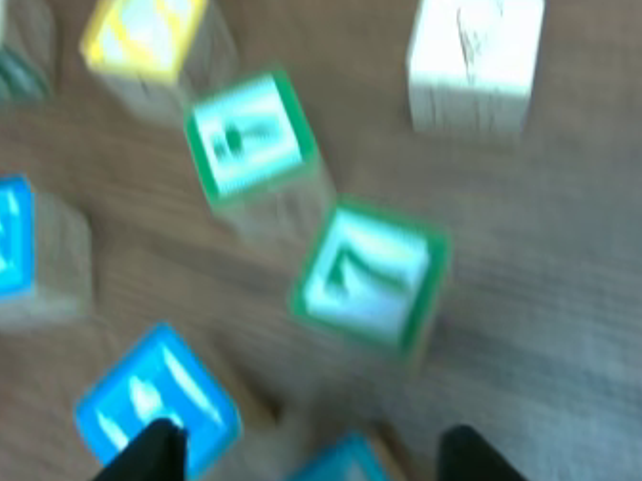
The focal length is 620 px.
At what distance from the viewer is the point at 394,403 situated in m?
0.16

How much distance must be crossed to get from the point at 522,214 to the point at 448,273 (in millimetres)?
26

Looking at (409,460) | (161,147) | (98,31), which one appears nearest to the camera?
(409,460)

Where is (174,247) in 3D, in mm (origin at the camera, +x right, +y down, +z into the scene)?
(-43, 2, 185)

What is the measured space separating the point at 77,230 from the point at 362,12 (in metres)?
0.11

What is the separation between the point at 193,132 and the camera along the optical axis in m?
0.16

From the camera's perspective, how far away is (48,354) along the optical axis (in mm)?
182

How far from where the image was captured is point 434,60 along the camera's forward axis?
152 millimetres

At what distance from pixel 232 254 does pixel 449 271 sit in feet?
0.20

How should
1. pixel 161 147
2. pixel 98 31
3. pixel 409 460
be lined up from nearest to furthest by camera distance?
pixel 409 460, pixel 98 31, pixel 161 147

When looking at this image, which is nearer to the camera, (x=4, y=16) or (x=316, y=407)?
(x=316, y=407)

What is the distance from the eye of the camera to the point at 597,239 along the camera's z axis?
0.16m

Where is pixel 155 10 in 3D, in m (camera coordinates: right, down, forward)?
(-0.046, -0.065, 0.173)

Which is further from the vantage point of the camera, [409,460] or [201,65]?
[201,65]

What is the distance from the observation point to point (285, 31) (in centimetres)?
20.0

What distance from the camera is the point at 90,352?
0.18m

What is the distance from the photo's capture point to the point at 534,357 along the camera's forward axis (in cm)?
15.6

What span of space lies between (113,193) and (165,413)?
0.08 m

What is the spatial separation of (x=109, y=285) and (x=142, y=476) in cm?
11.8

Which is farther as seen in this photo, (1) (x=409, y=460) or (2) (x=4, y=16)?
(2) (x=4, y=16)

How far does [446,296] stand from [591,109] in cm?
6.8

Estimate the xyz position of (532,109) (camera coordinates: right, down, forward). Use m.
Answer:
(0.061, -0.038, 0.176)

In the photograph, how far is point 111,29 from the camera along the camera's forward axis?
0.17 metres
